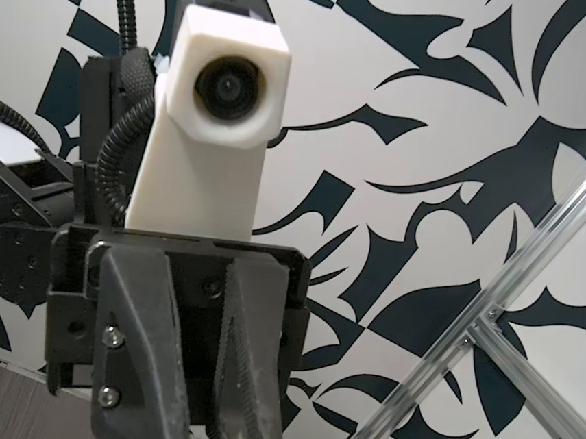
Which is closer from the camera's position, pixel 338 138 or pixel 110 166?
pixel 110 166

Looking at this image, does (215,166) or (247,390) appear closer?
(247,390)

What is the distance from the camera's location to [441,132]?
27.60 inches

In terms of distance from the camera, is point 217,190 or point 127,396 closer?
point 127,396

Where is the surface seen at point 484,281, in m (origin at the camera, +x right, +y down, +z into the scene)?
(0.314, 0.102, 0.809)

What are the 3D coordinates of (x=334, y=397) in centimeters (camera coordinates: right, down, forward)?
(7.2, 31.2, 84.1)

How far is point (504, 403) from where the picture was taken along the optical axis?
710 millimetres

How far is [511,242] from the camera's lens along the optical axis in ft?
2.60

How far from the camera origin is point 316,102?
65.0cm

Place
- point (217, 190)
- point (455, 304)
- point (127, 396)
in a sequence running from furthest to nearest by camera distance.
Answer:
point (455, 304) > point (217, 190) > point (127, 396)

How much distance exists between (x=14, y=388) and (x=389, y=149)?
627 mm

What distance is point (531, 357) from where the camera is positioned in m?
0.71

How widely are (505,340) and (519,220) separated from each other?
18.0 centimetres

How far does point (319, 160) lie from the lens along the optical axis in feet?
2.23

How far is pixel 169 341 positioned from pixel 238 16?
0.09m

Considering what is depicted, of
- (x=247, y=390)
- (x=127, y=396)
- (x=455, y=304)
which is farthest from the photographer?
(x=455, y=304)

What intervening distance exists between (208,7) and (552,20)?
2.216 ft

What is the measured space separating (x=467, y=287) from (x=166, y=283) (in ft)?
2.45

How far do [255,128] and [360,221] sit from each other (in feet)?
1.94

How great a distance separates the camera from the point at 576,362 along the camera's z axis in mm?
657

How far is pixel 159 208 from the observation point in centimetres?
17.3

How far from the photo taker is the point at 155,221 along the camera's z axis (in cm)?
17.6

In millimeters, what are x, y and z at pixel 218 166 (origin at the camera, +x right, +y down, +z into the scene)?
(-28, -17, 167)
